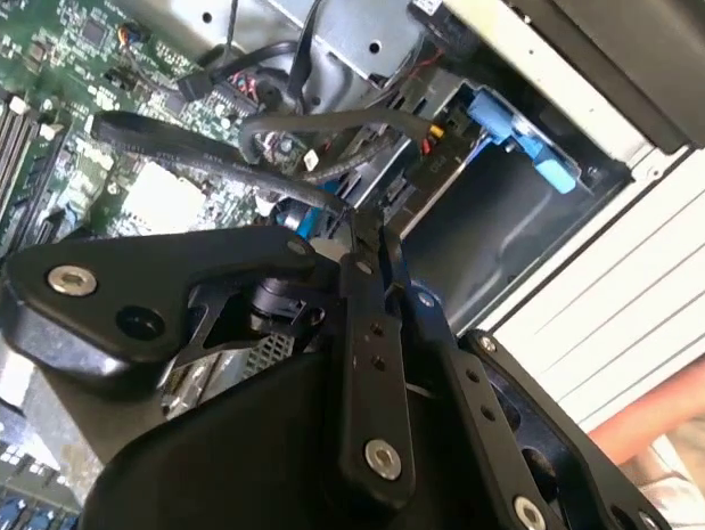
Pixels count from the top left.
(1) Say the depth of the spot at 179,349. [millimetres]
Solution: 70 millimetres
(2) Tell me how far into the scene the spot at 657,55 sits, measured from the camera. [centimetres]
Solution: 13.5 centimetres
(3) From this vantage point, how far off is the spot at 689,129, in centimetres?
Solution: 14.4 centimetres
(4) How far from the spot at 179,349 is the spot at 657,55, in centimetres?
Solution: 15.6 centimetres
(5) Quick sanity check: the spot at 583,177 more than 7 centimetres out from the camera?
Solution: yes
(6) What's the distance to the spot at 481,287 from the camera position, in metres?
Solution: 0.206 metres
